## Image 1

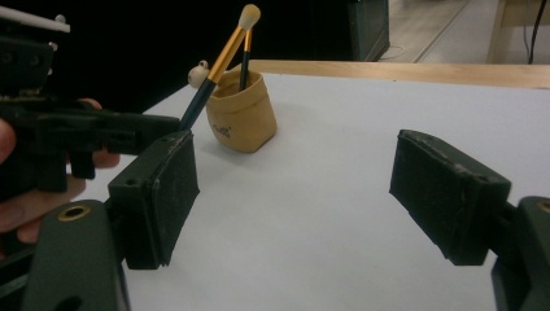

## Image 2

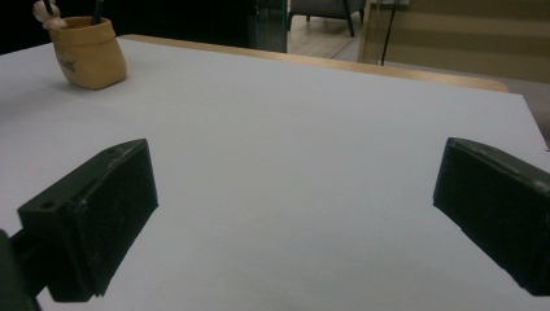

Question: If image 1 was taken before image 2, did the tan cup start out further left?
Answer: No

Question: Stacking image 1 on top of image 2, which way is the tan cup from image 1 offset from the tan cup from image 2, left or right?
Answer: Right

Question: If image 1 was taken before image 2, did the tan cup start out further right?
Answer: Yes

